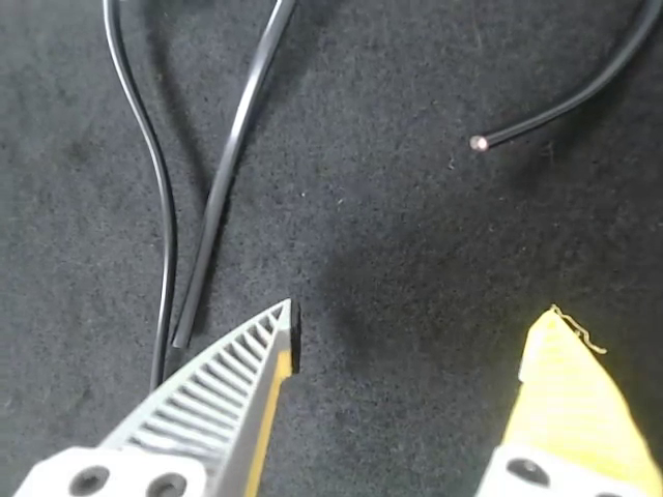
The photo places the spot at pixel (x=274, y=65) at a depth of 14.6 centimeters.
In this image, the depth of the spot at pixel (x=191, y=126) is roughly 15.3 centimeters.
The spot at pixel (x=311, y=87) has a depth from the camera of 14.4 centimeters.
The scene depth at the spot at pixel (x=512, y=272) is 13.2 centimeters.
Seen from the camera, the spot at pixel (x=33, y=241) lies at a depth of 16.9 centimeters.
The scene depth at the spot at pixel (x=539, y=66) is 12.9 centimeters.
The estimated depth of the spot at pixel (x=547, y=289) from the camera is 13.0 centimeters.
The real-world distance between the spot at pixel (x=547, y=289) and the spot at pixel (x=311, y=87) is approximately 9.1 centimeters.
